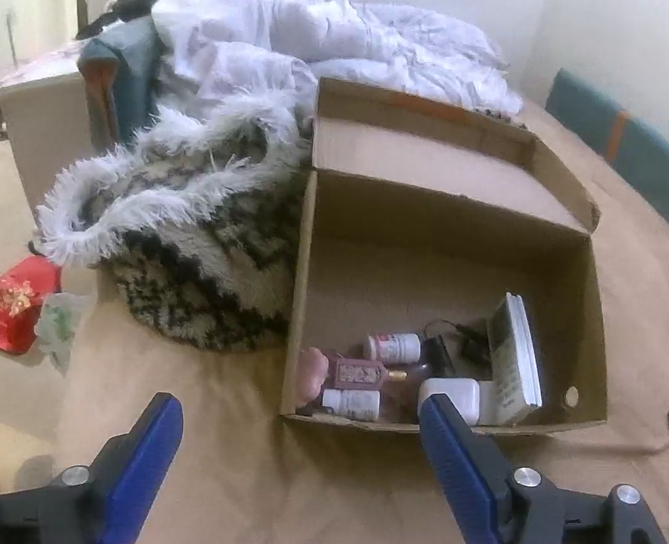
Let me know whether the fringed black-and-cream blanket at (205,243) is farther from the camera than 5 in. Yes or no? yes
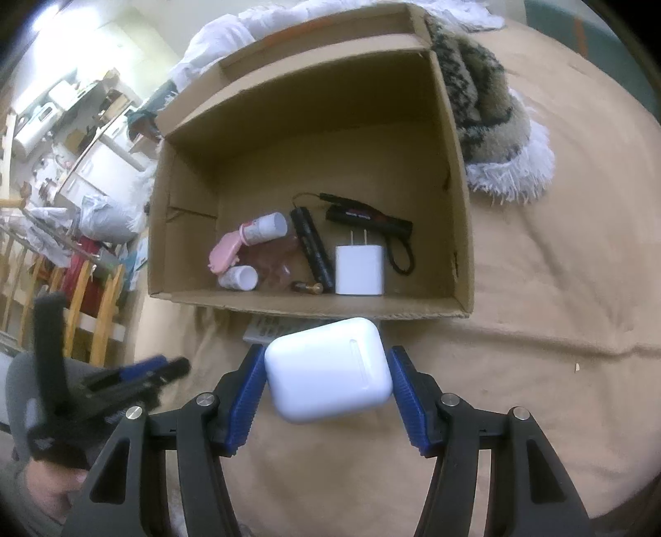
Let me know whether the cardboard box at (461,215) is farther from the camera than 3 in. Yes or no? yes
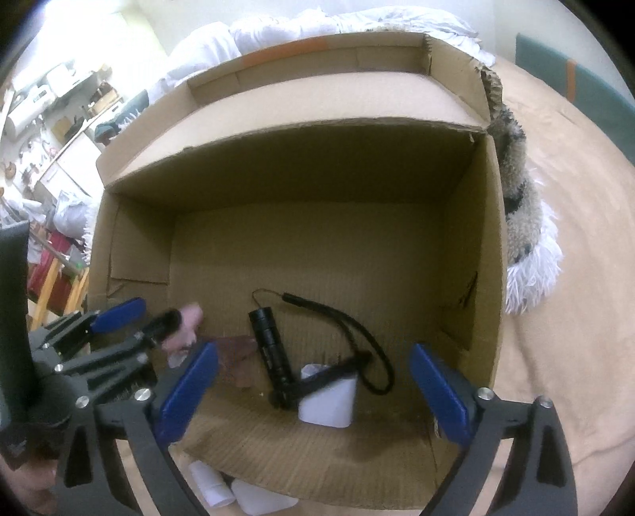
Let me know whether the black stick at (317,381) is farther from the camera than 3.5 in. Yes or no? yes
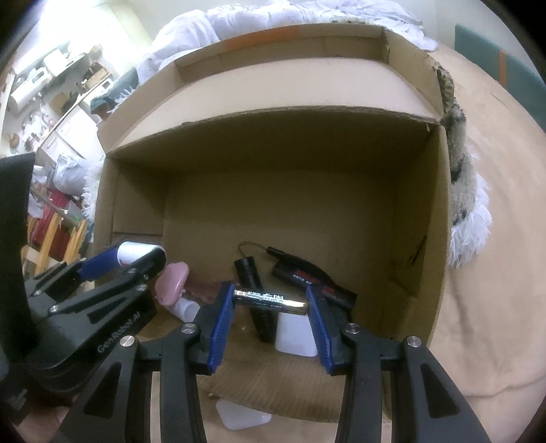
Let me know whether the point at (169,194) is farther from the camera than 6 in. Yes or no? yes
